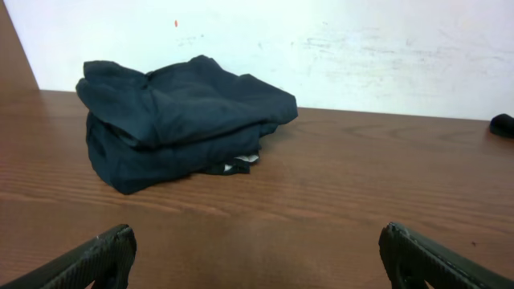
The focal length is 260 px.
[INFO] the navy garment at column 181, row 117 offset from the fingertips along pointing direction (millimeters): 207
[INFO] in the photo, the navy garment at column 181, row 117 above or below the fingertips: above
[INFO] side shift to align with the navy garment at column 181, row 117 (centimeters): left by 8.7
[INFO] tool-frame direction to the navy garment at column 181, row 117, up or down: down
